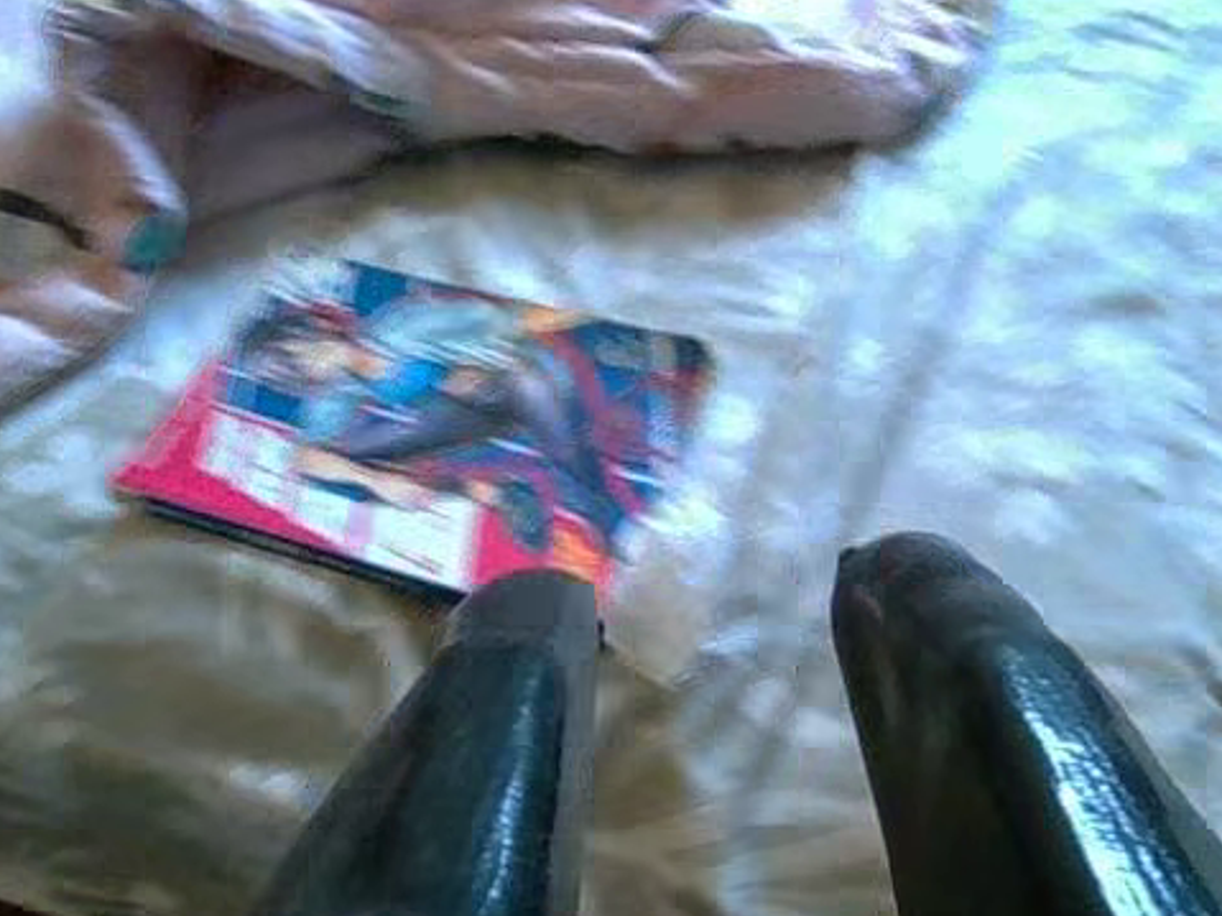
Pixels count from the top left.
In reality, the comic book is 20.7 cm wide.
The distance from the camera to the comic book comes out to 42.8 cm.
